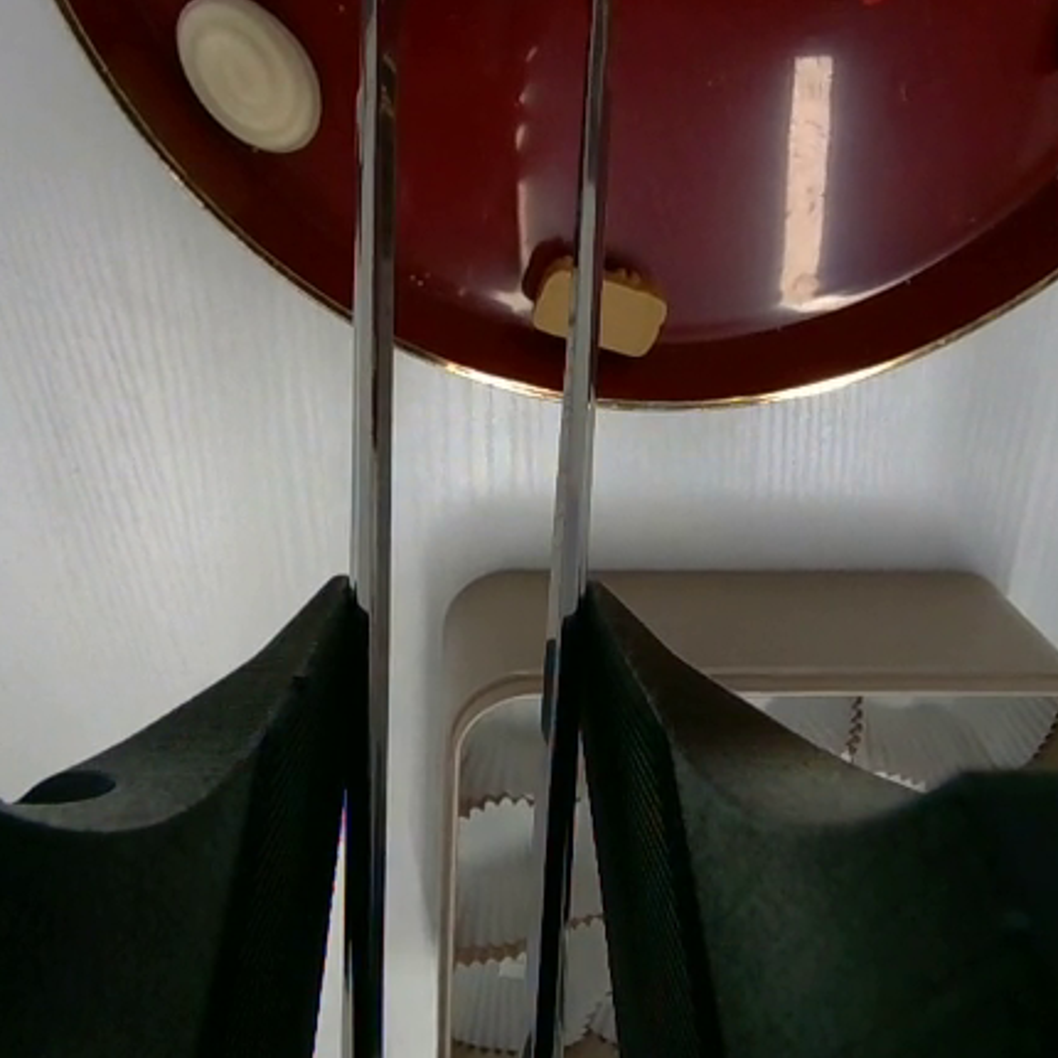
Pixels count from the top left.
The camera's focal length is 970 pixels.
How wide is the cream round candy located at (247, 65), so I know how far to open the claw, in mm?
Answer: Around 26 millimeters.
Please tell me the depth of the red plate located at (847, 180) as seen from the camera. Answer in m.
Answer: Around 0.248 meters.
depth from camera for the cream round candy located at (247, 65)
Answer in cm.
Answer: Around 21.7 centimeters.
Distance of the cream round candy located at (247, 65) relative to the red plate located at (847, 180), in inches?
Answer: Around 6.0 inches.
